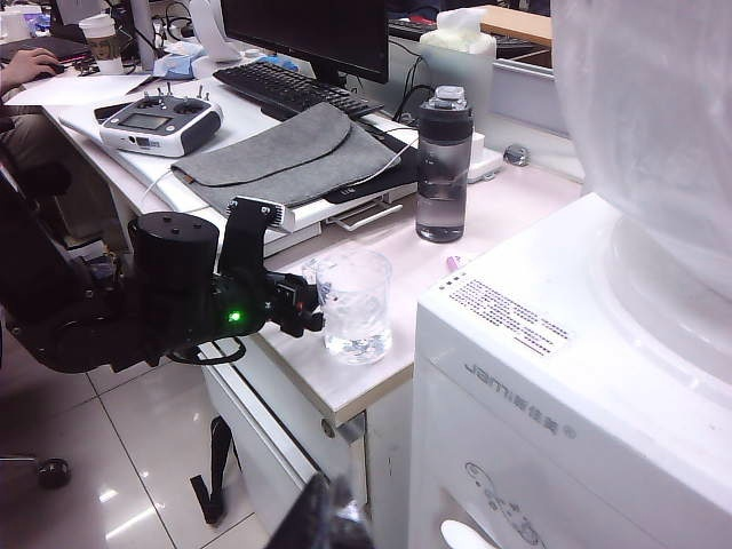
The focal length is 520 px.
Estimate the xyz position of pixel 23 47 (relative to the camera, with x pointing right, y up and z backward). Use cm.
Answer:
(-109.1, 70.5, -162.1)

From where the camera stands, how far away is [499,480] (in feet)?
1.013

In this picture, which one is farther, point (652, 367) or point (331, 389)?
point (331, 389)

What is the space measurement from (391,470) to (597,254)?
0.390 m

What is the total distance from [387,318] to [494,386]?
0.246m

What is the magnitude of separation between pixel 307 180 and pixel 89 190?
1.227 m

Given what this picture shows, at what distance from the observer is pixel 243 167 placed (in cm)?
78.0

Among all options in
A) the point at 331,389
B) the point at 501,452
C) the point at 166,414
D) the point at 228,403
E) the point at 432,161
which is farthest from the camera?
the point at 166,414

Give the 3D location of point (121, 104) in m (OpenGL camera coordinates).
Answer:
(-0.518, 0.348, -1.080)

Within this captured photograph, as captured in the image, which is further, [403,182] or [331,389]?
[403,182]

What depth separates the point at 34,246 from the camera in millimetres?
343

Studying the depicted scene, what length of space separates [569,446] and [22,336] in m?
0.354

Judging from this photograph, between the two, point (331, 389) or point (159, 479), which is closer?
point (331, 389)

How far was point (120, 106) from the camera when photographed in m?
1.065

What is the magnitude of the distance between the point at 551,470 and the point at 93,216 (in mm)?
1790

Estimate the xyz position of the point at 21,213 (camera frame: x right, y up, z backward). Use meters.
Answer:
(-0.223, 0.038, -0.331)

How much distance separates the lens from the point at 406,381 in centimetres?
55.1

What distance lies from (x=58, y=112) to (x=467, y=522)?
1260mm

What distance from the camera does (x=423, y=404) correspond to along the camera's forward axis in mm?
348

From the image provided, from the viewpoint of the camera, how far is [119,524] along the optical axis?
1.192 meters

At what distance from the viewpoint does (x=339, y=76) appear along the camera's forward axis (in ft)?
3.698

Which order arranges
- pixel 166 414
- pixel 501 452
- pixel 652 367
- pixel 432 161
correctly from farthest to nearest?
pixel 166 414
pixel 432 161
pixel 501 452
pixel 652 367

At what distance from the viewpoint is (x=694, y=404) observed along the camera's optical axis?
0.237 meters
